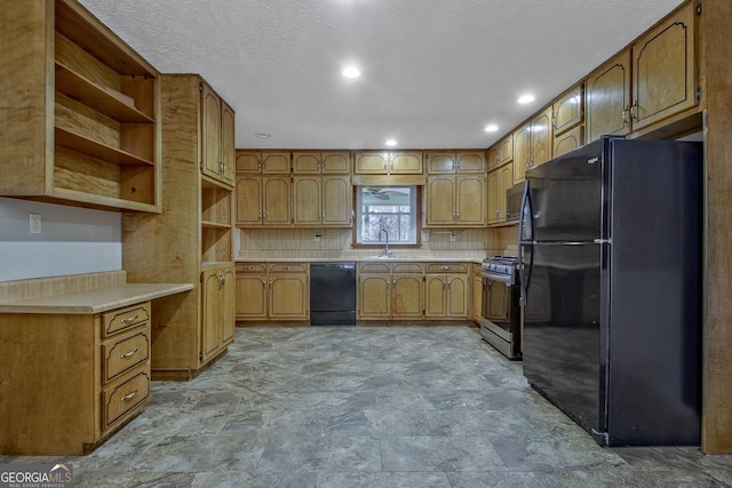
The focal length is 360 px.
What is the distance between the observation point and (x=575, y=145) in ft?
9.56

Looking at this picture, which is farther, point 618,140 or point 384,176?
point 384,176

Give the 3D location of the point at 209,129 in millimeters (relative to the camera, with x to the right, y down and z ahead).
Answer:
(-1340, -982, 3092)

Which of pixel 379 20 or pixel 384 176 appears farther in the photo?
pixel 384 176

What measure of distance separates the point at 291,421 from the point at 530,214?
87.7 inches

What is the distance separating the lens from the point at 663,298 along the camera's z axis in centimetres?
196

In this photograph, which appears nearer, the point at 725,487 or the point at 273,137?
the point at 725,487

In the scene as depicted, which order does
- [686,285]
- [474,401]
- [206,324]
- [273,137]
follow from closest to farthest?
[686,285], [474,401], [206,324], [273,137]

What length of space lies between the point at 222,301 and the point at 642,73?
367 cm

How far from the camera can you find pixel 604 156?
1.98m

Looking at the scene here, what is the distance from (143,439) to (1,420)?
68 cm

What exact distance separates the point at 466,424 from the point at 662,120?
2152mm

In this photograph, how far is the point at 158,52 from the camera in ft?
8.27

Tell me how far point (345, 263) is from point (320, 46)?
292cm

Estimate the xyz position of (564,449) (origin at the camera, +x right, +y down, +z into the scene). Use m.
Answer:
(1.08, 1.12, 1.96)

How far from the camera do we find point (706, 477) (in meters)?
1.72

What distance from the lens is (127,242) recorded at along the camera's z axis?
2.87m

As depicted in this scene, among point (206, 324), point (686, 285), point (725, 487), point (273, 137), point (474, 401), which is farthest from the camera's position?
point (273, 137)

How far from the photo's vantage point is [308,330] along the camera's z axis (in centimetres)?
463

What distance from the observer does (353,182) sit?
509cm

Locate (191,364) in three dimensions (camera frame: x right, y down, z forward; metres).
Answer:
(-1.41, 0.97, 2.91)

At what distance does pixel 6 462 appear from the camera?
1805 millimetres

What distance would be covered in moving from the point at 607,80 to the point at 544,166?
763 mm
